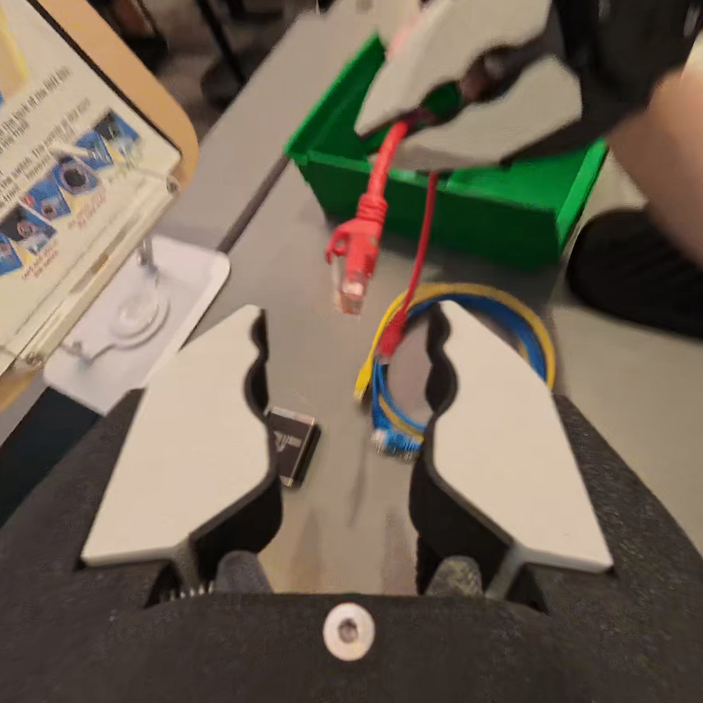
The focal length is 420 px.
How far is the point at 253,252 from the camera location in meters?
0.528

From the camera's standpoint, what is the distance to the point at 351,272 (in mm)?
128

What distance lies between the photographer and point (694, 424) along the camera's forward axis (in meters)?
0.335

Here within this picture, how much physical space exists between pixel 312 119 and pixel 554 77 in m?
0.351

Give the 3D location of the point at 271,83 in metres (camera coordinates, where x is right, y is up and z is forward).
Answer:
(-0.133, 0.445, 0.684)

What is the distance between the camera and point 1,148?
314 mm

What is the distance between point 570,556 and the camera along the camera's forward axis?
0.205ft

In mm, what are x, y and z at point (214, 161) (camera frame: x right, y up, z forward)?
(-208, 288, 628)

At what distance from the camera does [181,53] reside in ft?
7.544

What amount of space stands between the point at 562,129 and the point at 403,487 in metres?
0.287

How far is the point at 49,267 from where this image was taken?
1.127 feet

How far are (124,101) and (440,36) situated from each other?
33.7 cm

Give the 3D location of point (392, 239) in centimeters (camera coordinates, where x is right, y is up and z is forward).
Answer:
(4.8, 13.1, 48.6)

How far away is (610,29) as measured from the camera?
161 mm

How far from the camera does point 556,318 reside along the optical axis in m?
0.400
